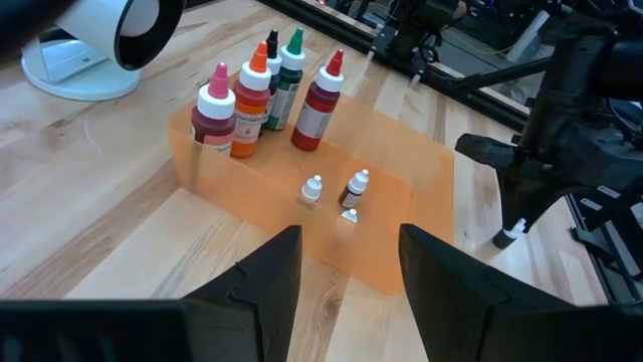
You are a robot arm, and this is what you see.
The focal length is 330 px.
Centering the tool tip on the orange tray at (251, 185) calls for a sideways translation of 6.8 centimeters left.
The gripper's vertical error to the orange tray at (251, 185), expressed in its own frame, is 3.4 centimeters down.
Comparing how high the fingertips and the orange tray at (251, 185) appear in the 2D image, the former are lower.
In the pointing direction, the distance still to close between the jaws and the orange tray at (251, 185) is 14.7 centimeters.
